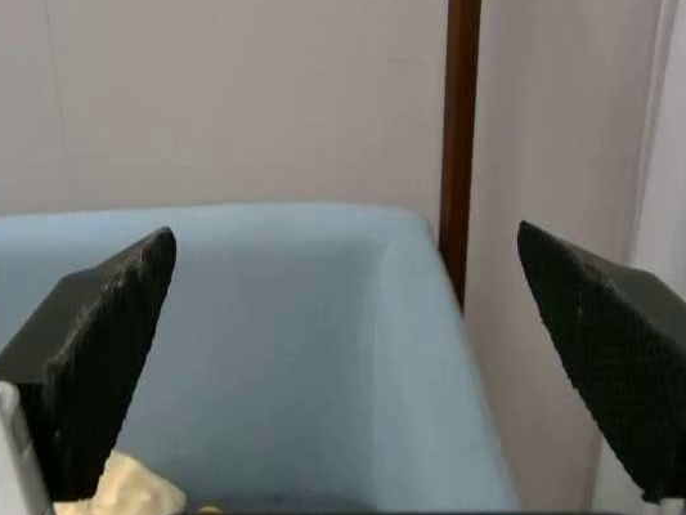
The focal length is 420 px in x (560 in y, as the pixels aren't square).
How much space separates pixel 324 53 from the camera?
0.410m

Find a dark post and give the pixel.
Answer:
[466,86]

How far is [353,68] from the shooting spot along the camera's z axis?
41.4 cm

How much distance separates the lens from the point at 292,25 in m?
0.405

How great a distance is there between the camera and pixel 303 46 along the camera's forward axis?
409 mm

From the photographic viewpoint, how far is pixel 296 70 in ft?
1.353

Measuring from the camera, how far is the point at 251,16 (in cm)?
40.2

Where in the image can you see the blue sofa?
(288, 357)

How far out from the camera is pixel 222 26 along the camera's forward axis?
402mm
